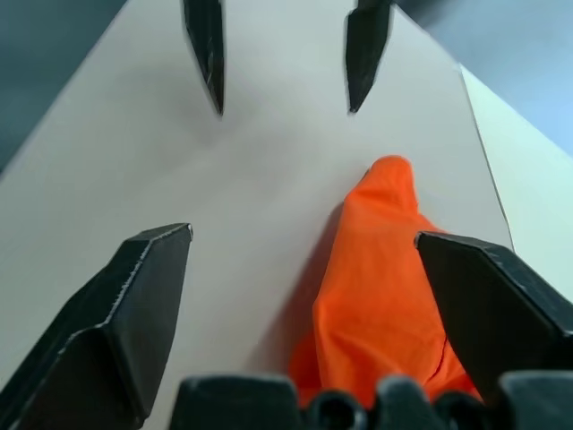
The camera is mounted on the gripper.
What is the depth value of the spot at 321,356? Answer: 14.8 centimeters
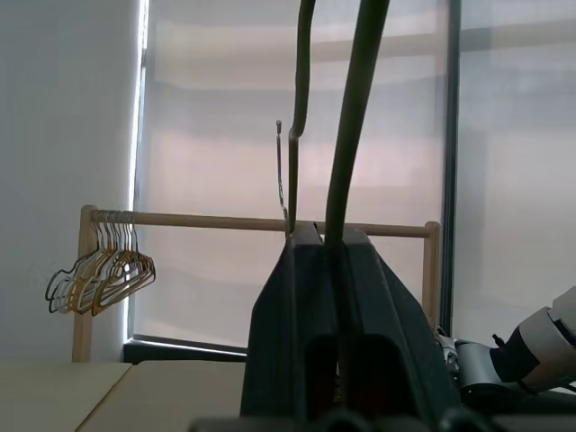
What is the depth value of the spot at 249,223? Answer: 81.4 centimeters
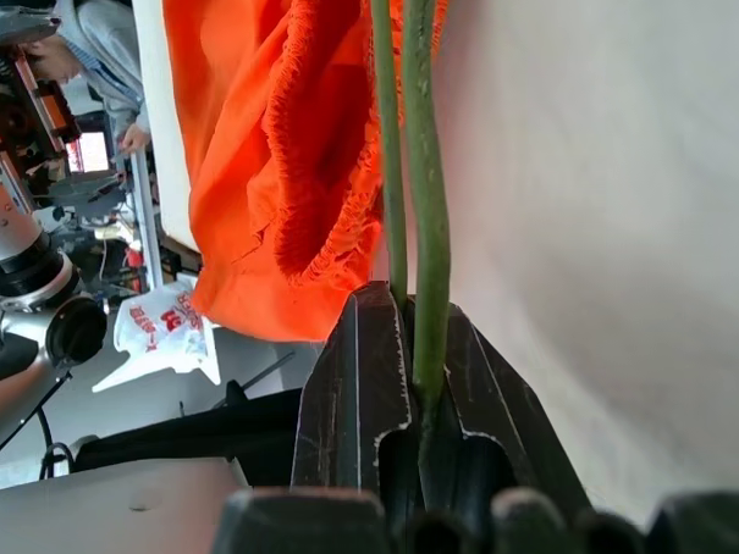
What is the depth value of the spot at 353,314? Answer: 7.6 centimeters
